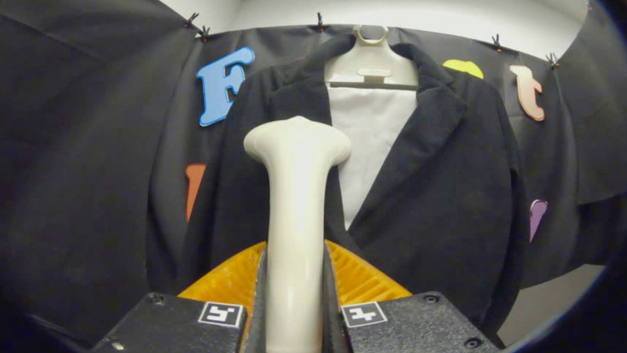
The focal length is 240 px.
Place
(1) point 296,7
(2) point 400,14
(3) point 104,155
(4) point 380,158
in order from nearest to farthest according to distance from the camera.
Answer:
(4) point 380,158, (3) point 104,155, (2) point 400,14, (1) point 296,7

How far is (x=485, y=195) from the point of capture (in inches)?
8.19

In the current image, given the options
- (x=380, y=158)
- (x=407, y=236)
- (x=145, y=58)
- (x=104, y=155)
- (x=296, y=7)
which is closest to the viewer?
(x=407, y=236)

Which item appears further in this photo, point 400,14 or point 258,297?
point 400,14

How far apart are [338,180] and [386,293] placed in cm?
15.7

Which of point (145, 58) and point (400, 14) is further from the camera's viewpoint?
point (400, 14)

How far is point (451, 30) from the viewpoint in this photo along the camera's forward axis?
2.306 ft

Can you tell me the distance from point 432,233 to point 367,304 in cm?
16.7

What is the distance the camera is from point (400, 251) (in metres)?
0.209

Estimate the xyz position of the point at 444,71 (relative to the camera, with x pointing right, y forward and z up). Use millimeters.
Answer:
(188, 259, 160)

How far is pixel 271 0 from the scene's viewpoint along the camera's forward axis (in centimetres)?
126.2

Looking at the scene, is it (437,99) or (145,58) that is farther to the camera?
(145,58)

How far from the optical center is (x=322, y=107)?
0.261m

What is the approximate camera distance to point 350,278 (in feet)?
0.338

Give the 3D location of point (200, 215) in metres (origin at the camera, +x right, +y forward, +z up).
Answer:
(-0.140, 0.269, -0.060)

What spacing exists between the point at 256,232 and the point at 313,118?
15.4cm

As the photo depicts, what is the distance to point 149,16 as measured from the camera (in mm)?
525

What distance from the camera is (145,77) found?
1.991 feet

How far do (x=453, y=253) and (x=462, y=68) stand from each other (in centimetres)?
82.6

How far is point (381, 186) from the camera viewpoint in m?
0.226

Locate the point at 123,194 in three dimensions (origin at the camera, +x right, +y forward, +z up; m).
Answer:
(-0.600, 0.570, -0.089)

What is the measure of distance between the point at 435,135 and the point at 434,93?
0.065 m

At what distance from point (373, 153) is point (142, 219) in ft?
2.561
